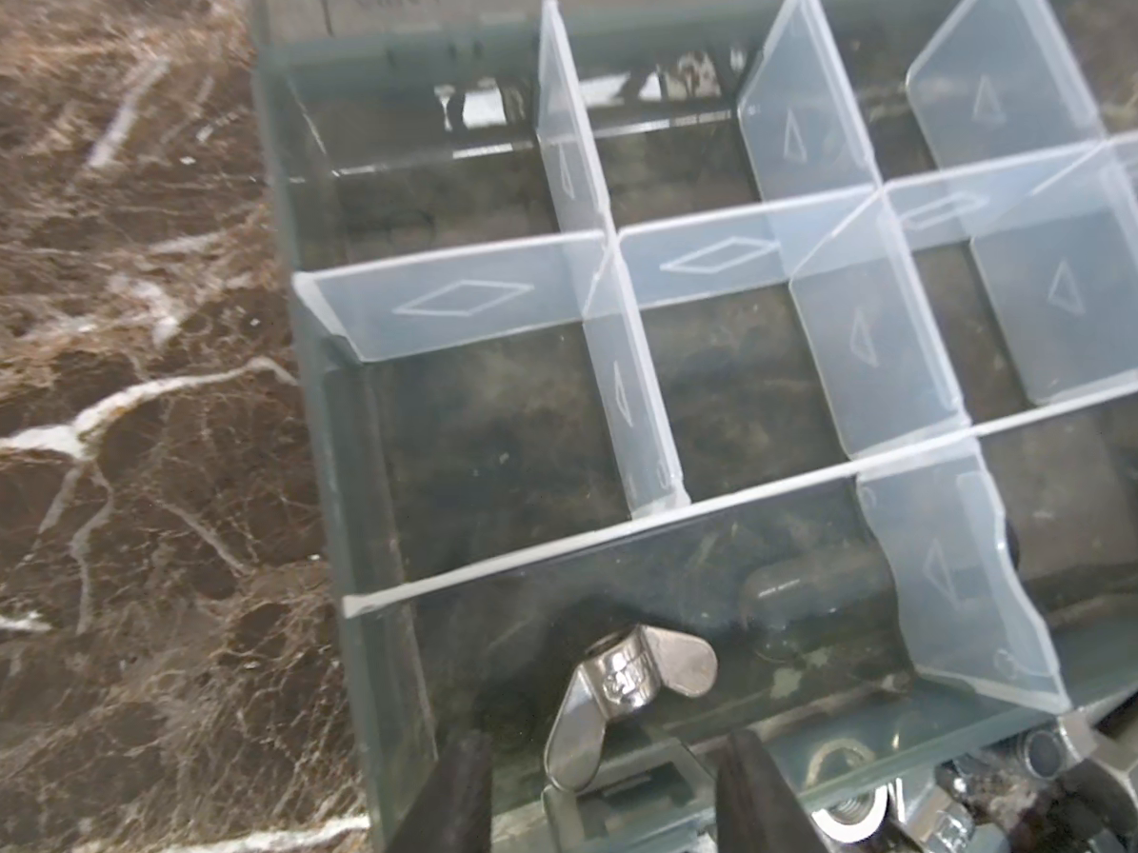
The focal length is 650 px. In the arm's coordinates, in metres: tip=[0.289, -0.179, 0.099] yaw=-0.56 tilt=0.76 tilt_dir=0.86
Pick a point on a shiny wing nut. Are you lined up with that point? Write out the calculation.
Shiny wing nut: pixel (650, 660)
Where the gripper would land, going straight down: (556, 704)
Gap right in the image ≈ 0.026 m
Gap up in the image ≈ 0.009 m
Image right, in the arm's axes = (cos(yaw), sin(yaw)) = (cos(-0.56), sin(-0.56)) = (0.847, -0.531)
Image up, in the arm's axes = (-sin(yaw), cos(yaw)) = (0.531, 0.847)
Move = gap right * image right + gap up * image up = 0.026 * (0.847, -0.531) + 0.009 * (0.531, 0.847) = (0.027, -0.006) m
Target = tip + move = (0.289, -0.179) + (0.027, -0.006) = (0.316, -0.185) m
Length of the move = sqrt(0.027^2 + (-0.006)^2) = 0.028 m
Lined up (within 0.02 m)? 0.028 >= 0.02, so no
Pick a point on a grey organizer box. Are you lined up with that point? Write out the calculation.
Grey organizer box: pixel (434, 319)
Where the gripper would land, going straight down: (556, 704)
Gap right in the image ≈ -0.035 m
Gap up in the image ≈ 0.094 m
Image right, in the arm's axes = (cos(yaw), sin(yaw)) = (cos(-0.56), sin(-0.56)) = (0.847, -0.531)
Image up, in the arm's axes = (-sin(yaw), cos(yaw)) = (0.531, 0.847)
Move = gap right * image right + gap up * image up = -0.035 * (0.847, -0.531) + 0.094 * (0.531, 0.847) = (0.020, 0.098) m
Target = tip + move = (0.289, -0.179) + (0.020, 0.098) = (0.309, -0.081) m
Length of the move = sqrt(0.020^2 + 0.098^2) = 0.100 m
Lined up (within 0.02 m)? 0.100 >= 0.02, so no
